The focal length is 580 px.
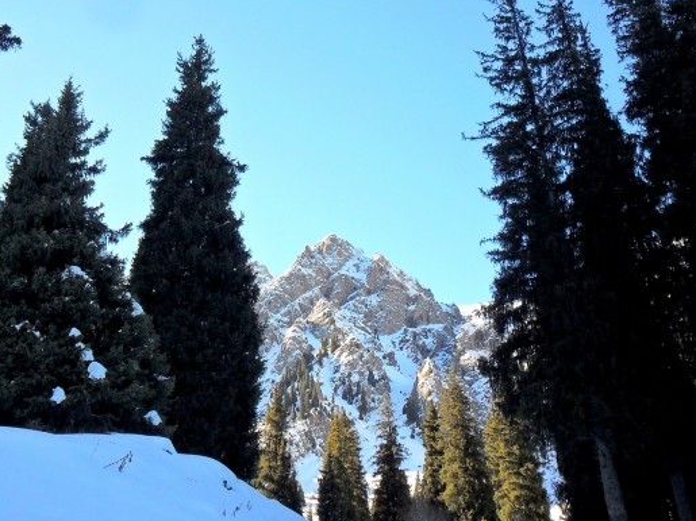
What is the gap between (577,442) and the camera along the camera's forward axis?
17.8 meters

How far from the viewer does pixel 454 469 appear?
1700 inches

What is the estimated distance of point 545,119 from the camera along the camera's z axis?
19129 mm

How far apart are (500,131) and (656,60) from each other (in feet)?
18.6

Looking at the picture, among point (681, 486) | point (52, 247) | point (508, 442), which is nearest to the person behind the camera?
point (52, 247)

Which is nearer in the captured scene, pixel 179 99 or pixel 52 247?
pixel 52 247

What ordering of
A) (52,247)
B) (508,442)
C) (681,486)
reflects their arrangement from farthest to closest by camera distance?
1. (508,442)
2. (681,486)
3. (52,247)

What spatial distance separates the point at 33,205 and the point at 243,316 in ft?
22.6

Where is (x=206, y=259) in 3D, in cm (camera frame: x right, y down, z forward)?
(-418, -2, 1683)

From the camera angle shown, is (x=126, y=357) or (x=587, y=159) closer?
(x=126, y=357)

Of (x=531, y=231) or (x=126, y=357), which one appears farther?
(x=531, y=231)

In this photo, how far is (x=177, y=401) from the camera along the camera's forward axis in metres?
15.4

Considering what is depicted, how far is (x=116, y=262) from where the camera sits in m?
12.8

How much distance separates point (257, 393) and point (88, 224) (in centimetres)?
709

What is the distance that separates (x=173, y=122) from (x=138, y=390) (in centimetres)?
1103

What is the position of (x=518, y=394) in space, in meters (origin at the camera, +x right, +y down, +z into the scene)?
(4.96, 3.92, 17.70)

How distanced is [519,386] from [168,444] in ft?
38.8

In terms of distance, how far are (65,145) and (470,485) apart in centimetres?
3832

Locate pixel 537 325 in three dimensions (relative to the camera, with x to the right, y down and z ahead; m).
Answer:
(5.55, 1.91, 17.74)

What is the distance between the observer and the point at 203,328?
1609cm

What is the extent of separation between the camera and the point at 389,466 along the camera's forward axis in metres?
43.3

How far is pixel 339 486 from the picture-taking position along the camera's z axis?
46495 millimetres

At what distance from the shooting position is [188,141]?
62.6 ft
